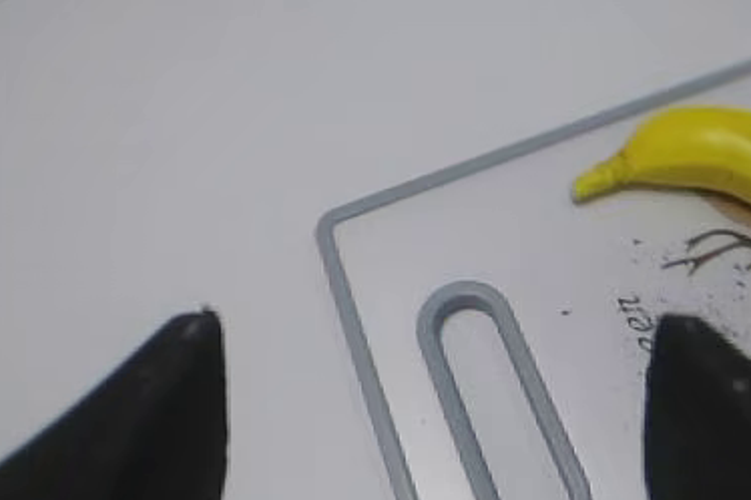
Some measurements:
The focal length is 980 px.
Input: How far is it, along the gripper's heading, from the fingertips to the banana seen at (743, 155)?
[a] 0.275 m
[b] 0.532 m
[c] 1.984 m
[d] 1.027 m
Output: a
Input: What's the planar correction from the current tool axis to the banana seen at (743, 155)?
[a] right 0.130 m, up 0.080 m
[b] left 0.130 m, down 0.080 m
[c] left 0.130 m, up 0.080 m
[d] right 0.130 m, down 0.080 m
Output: d
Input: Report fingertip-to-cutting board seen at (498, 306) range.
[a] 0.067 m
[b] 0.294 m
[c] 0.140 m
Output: b
